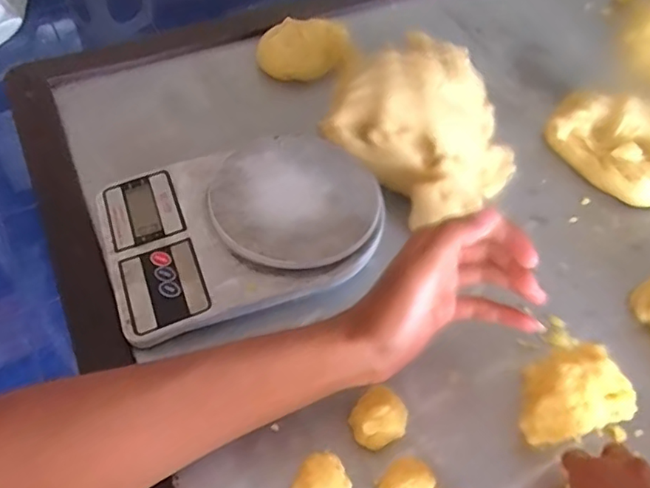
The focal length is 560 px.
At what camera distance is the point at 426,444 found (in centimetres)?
37.1

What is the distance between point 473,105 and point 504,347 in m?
0.213

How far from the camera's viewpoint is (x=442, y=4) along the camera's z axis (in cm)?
72.9

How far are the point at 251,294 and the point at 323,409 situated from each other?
96 millimetres

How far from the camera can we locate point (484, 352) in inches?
16.52

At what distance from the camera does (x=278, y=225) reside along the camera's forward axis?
429 millimetres

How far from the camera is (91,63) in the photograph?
58.8 cm

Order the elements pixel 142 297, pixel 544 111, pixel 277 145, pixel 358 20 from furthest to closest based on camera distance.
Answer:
pixel 358 20, pixel 544 111, pixel 277 145, pixel 142 297

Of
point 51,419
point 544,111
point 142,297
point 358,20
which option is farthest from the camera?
point 358,20

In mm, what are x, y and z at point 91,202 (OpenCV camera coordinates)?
(-199, -36, 479)

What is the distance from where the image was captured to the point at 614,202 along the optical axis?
20.70 inches

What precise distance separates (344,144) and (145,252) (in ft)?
0.617

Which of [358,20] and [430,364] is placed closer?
[430,364]

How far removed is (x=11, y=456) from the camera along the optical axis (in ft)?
0.932

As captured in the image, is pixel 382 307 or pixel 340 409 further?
pixel 340 409

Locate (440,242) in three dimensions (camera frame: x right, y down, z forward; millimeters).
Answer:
(62, -1, 304)

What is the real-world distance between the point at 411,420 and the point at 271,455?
97 mm

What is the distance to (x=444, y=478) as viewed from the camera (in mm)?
357

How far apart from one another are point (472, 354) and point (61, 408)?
0.277 metres

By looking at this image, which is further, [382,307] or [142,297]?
[142,297]

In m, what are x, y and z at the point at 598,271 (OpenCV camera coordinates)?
(0.232, 0.023, 0.476)

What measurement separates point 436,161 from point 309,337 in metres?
0.221

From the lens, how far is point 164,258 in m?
0.427
